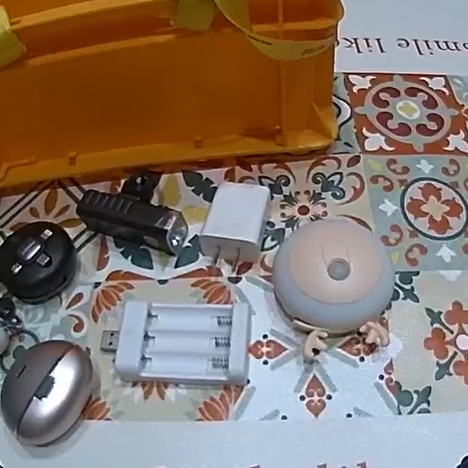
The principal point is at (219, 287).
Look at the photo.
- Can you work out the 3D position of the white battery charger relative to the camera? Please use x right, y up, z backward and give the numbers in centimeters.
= (-2.7, -2.4, -31.5)
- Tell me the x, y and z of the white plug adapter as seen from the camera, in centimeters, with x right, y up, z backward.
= (0.4, 5.0, -33.5)
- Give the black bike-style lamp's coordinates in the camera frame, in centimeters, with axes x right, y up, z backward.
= (-6.3, 5.4, -33.8)
